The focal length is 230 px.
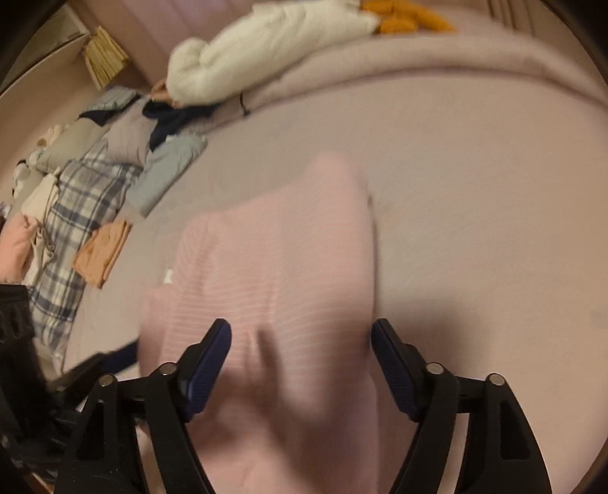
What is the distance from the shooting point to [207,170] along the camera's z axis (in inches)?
15.50

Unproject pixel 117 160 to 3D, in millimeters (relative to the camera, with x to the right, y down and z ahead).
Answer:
(-682, -375, 599)

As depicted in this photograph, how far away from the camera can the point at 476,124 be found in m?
0.195

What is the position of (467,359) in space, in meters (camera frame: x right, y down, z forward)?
(0.102, 0.060, 0.110)

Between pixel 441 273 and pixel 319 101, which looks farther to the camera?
pixel 319 101

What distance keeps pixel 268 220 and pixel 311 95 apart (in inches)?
14.72

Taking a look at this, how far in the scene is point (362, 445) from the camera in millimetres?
95

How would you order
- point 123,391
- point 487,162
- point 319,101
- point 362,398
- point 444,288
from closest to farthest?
point 123,391, point 362,398, point 444,288, point 487,162, point 319,101

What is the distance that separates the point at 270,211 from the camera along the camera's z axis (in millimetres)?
199

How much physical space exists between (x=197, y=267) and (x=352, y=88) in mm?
414

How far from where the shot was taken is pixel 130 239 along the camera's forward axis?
42.3cm

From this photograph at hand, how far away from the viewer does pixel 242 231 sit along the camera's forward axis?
7.98 inches

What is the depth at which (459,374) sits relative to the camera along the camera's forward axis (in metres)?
0.108

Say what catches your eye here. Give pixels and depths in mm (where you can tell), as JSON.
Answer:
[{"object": "garment", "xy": [273, 296], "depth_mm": 165}, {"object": "plaid cloth", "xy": [76, 213]}]

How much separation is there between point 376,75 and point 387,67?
0.031 meters

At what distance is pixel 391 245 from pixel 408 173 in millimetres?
87

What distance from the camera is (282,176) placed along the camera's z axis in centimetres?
27.6
